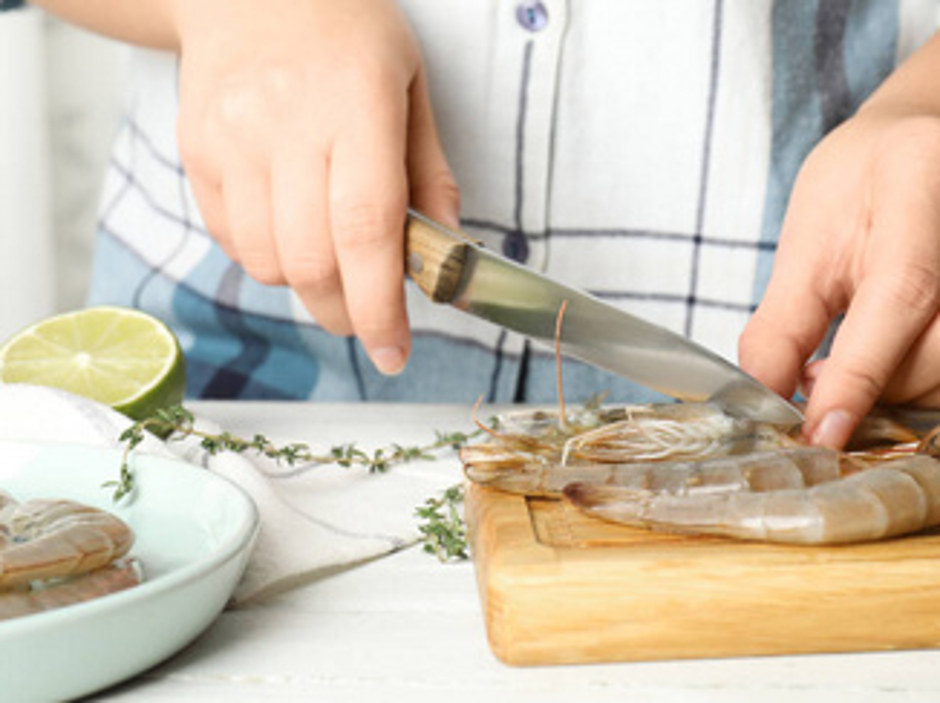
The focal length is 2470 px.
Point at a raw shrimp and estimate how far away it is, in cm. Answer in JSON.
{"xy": [791, 508], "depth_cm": 69.2}
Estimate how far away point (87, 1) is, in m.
0.957
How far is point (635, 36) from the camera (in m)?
0.962
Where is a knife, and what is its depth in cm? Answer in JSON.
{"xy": [581, 324], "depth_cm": 81.9}
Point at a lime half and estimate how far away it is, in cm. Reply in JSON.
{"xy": [99, 358], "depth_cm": 88.7}
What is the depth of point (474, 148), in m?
0.975
